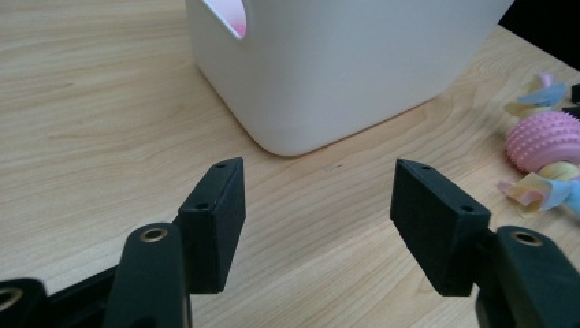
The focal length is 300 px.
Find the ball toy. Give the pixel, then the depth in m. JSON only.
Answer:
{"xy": [546, 140], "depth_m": 0.248}

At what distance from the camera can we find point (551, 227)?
24.7 cm

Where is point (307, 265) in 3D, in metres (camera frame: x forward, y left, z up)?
(0.194, -0.011, -0.066)

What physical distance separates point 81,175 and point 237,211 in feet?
0.545

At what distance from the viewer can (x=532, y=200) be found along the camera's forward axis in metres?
0.240

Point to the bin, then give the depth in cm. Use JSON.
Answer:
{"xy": [342, 62], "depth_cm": 17.2}

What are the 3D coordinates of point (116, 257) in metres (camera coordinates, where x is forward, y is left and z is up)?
(0.174, 0.102, -0.055)

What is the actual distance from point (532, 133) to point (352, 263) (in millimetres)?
201

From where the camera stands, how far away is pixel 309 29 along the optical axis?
14.8cm

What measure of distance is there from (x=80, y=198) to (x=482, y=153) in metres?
0.342

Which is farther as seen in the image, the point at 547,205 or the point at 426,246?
the point at 547,205

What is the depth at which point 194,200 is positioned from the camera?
76mm

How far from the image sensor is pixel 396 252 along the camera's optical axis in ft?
0.689

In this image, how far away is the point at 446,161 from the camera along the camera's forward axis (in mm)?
275

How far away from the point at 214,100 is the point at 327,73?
131mm

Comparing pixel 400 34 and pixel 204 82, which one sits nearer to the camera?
pixel 400 34

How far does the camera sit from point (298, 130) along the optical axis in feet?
0.692

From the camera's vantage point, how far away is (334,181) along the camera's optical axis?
9.40 inches

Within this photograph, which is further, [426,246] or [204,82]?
[204,82]
